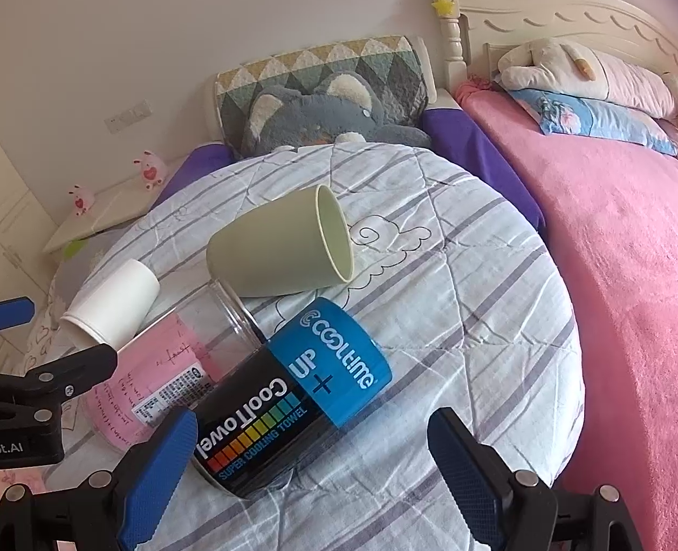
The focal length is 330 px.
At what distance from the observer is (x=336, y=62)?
90.0cm

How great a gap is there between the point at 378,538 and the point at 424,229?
0.817ft

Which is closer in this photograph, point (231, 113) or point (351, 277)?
point (351, 277)

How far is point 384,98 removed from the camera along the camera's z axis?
91.5cm

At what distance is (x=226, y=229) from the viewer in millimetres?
258

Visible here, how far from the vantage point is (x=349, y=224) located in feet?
1.058

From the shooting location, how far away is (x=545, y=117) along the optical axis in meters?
0.716

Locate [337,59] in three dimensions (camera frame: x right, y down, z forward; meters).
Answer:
(0.012, -0.693, 0.900)

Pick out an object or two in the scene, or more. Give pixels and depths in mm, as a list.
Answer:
- black-and-blue Cool Towel can [295,396]: 149 mm

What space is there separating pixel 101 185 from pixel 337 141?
1329mm

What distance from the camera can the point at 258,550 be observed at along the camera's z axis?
0.448 ft

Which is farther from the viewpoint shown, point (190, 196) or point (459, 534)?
point (190, 196)

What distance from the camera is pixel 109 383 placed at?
167mm

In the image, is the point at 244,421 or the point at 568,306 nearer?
the point at 244,421

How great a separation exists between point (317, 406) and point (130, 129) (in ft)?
5.142

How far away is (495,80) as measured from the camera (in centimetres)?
92.2

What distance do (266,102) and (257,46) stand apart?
1.145 ft

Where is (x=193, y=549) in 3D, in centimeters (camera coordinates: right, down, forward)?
(-8.7, 16.5, 13.8)
